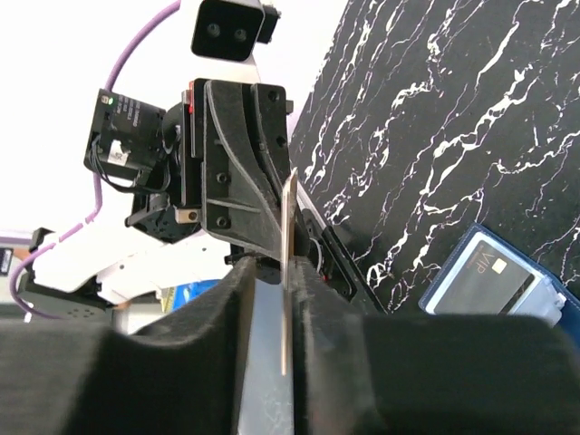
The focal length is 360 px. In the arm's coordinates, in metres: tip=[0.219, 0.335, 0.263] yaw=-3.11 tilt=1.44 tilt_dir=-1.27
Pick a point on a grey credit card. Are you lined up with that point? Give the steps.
Grey credit card: pixel (490, 283)
Going straight down, the gripper lands at: (553, 299)
Error right in the picture ~ -0.050 m
Error up in the picture ~ 0.023 m
Picture right, in the arm's axes = (cos(yaw), sin(yaw)) = (cos(-3.11), sin(-3.11)) = (-1.000, -0.032)
Picture up, in the arm's axes = (-sin(yaw), cos(yaw)) = (0.032, -1.000)
Move = error right * picture right + error up * picture up = -0.050 * (-1.000, -0.032) + 0.023 * (0.032, -1.000) = (0.051, -0.021) m
Target = tip + move = (0.219, 0.335) + (0.051, -0.021) = (0.270, 0.314) m
Length of the move = sqrt(0.051**2 + (-0.021)**2) = 0.055 m
Lined up (within 0.02 m)? 0.055 >= 0.02, so no
